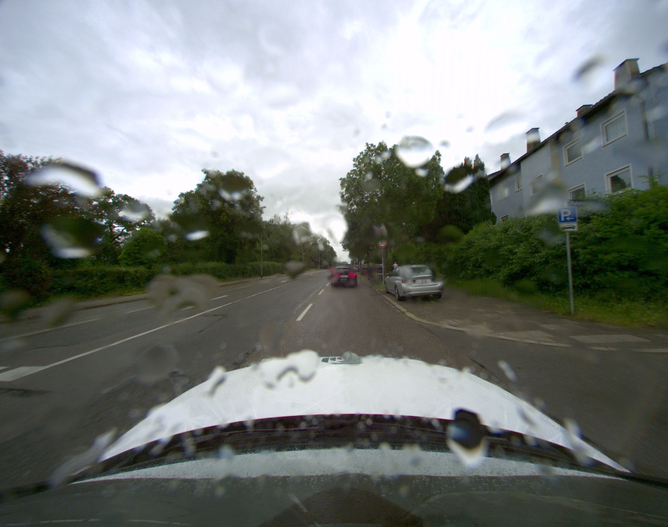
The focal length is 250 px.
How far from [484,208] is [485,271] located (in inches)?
333

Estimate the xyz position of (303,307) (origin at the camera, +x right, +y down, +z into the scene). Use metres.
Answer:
(-1.32, 1.66, 9.33)

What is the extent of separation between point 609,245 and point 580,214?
136 centimetres

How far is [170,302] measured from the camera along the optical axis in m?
11.7

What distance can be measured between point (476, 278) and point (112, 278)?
21396mm

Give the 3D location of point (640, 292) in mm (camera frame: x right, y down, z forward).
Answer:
(7317, 735, 6059)

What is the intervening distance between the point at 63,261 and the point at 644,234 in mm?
23367

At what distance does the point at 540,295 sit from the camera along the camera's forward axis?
8088mm

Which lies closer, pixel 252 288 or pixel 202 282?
pixel 252 288

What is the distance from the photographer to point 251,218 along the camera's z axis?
34.8 meters

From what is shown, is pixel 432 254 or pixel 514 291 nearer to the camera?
pixel 514 291

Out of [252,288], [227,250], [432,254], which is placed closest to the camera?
[252,288]

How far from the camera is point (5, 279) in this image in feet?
38.5

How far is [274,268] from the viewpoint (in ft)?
151

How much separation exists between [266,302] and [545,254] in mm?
9789

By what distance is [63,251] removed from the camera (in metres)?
13.7

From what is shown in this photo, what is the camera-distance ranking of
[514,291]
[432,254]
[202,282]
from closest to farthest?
[514,291] < [432,254] < [202,282]

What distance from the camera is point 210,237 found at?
27.7 metres

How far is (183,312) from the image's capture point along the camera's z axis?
332 inches

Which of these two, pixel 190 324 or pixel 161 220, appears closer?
pixel 190 324

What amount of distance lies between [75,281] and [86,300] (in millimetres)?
1362

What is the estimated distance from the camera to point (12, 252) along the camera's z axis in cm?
1042

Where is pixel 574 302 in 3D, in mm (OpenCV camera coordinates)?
(6493, 1109, 6897)
